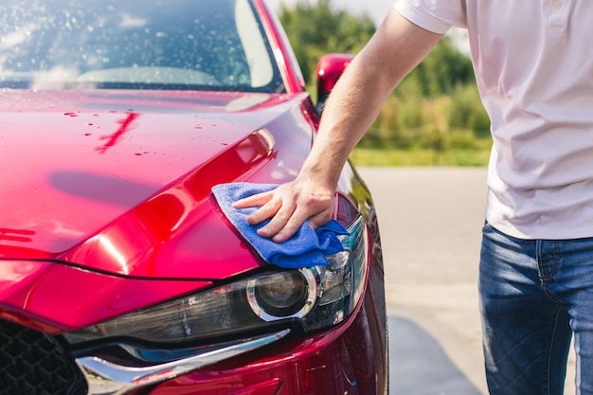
Input: How far apart, point to point, are the headlight lens at pixel (252, 302) and the blue microfiber cloth at pixel (272, 250)? (Unit: centimeters) Round it. Don't use digits.
Output: ten centimetres
